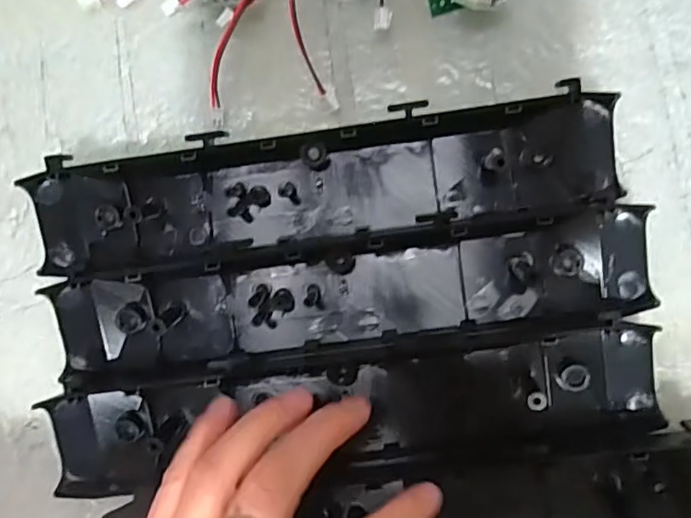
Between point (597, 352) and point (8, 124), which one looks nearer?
point (597, 352)

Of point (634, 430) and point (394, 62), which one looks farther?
point (394, 62)

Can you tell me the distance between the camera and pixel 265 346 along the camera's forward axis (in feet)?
0.874

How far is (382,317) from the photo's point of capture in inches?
10.47

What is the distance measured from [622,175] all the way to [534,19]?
8.6 centimetres

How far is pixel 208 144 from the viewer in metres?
0.259

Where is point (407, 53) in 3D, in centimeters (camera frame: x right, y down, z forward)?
(3.1, -10.1, 27.7)

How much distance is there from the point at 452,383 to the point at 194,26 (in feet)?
0.718

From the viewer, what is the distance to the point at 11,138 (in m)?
0.296

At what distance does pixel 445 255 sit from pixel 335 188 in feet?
0.203

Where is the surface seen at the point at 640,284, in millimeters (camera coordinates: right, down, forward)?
(134, 12, 250)

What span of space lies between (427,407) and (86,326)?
168 millimetres

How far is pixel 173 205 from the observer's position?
279 mm

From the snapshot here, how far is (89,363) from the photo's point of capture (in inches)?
10.89

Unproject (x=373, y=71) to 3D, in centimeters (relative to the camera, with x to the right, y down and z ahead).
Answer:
(1.4, -9.3, 27.9)

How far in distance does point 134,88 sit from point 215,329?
0.424ft

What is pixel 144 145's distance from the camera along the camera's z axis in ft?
0.950

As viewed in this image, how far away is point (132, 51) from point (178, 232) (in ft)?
0.321

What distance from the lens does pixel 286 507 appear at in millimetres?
191

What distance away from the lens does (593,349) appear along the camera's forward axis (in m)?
0.249
